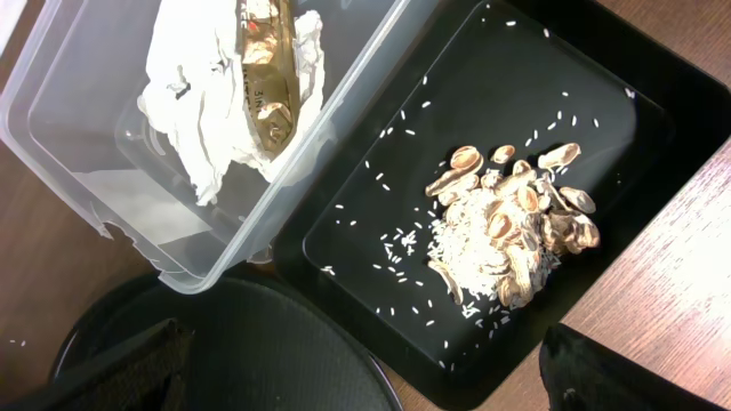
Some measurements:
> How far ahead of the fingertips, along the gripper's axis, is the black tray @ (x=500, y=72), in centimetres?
21.6 centimetres
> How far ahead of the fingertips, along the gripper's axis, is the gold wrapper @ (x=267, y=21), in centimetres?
23.3 centimetres
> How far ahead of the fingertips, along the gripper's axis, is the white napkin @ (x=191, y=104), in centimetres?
22.7 centimetres
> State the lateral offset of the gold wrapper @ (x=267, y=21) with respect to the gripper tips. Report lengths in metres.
left: 0.072 metres
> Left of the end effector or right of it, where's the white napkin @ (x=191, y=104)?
left
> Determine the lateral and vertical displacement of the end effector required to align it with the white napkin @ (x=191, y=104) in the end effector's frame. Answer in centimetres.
left: 13.7 centimetres / up: 2.2 centimetres
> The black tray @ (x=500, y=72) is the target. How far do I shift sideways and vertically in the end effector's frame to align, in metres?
right: 0.100 metres / up: 0.047 metres
